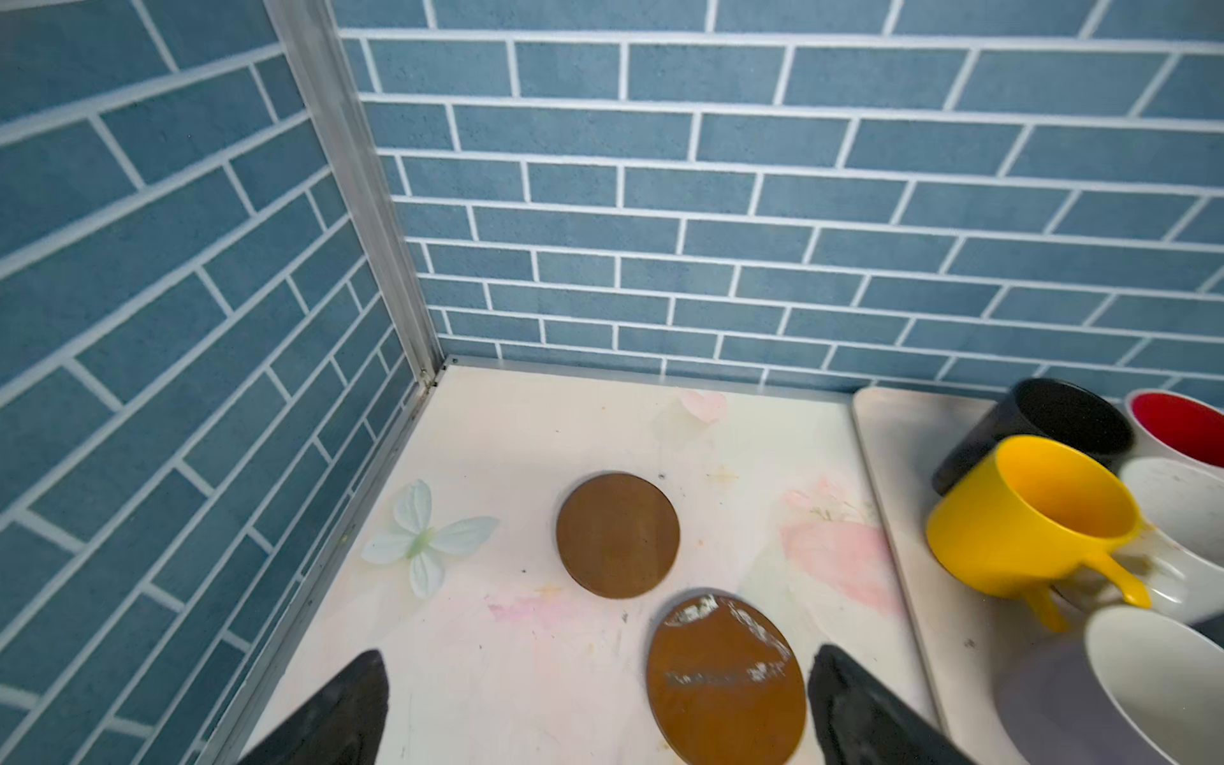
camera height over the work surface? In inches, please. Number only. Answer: 14.0
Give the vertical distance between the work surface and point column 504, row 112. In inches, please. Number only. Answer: 9.8
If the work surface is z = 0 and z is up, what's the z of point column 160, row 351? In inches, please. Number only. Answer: 7.2
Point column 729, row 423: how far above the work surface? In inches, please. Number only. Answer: 0.0
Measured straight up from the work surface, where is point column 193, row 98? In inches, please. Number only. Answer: 11.2
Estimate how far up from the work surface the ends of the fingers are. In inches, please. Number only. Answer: 9.9
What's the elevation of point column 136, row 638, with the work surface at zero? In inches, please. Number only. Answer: 2.4
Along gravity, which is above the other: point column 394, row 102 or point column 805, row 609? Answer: point column 394, row 102
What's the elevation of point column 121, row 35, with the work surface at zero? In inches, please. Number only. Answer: 12.5
